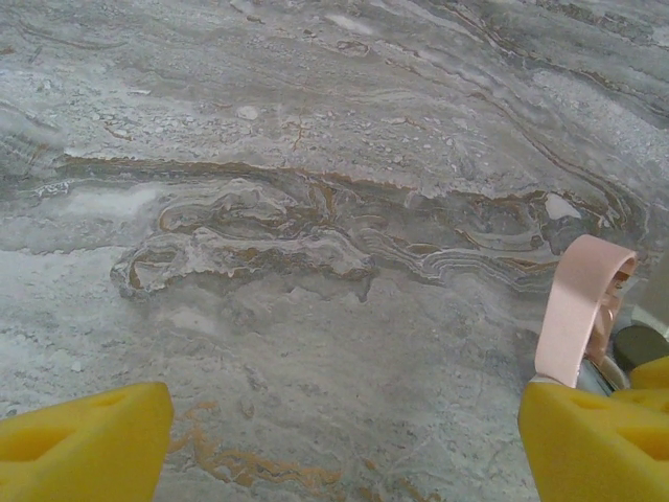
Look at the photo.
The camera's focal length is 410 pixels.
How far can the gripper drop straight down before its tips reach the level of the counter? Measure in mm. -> 61 mm.
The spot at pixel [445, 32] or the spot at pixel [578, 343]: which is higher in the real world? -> The spot at pixel [578, 343].
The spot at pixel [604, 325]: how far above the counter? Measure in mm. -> 35 mm.
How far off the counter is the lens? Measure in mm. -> 156 mm.
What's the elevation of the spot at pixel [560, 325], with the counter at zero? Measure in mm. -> 35 mm.
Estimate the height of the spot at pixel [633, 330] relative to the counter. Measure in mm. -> 15 mm.
